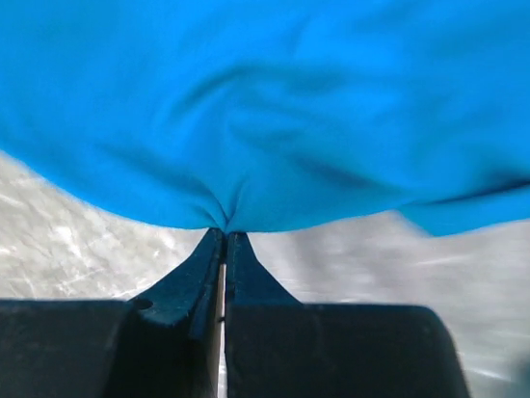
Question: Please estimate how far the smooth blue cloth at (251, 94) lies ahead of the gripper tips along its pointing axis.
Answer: 0.068m from the fingertips.

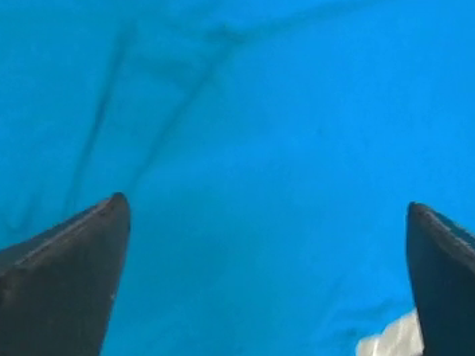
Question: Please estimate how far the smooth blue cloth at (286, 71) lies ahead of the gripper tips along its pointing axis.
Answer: 0.210m from the fingertips.

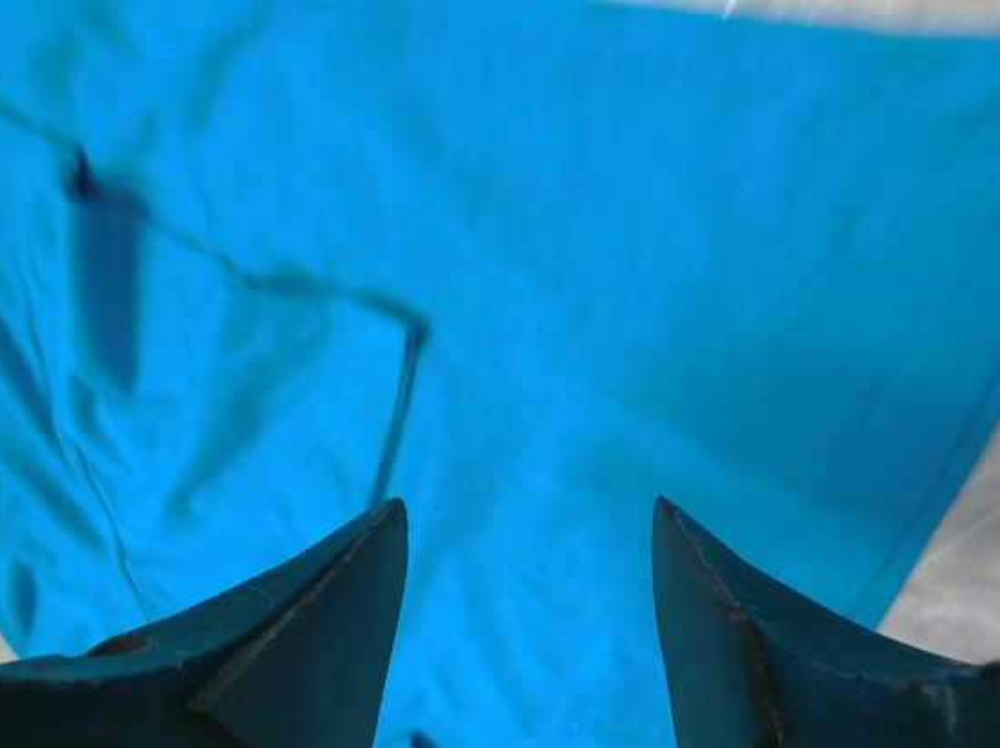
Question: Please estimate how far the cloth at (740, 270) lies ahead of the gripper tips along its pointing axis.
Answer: 0.056m from the fingertips.

